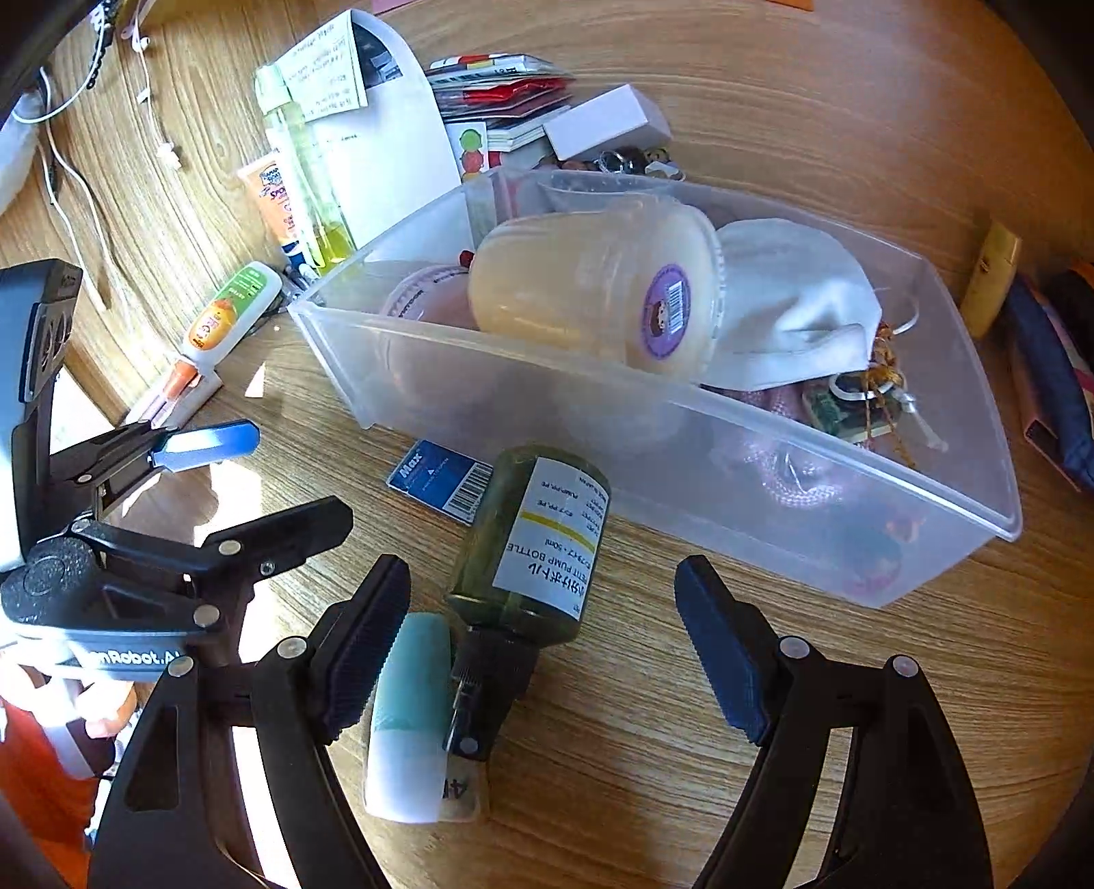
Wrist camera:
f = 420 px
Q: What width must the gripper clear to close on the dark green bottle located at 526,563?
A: Approximately 3.6 centimetres
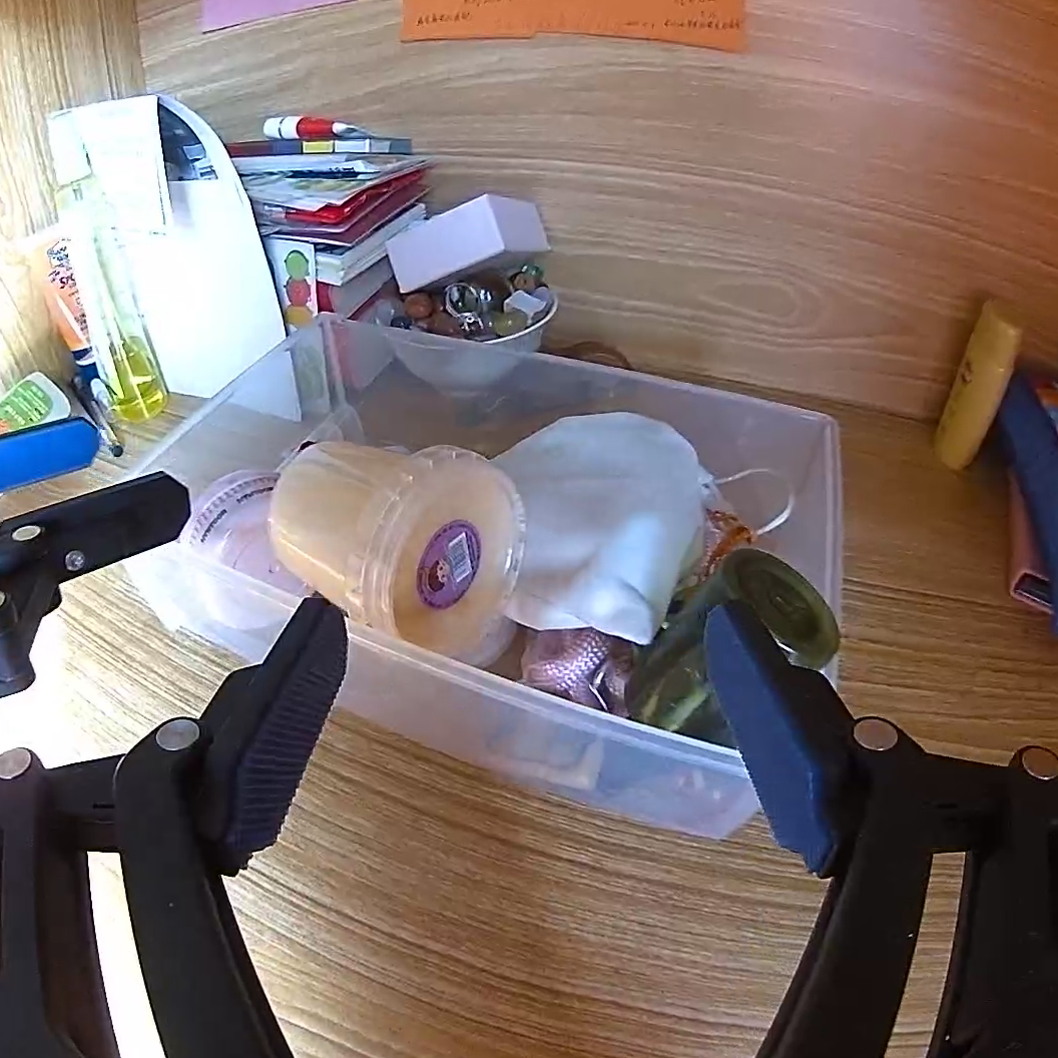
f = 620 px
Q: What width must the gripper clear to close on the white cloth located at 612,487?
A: Approximately 5.8 centimetres
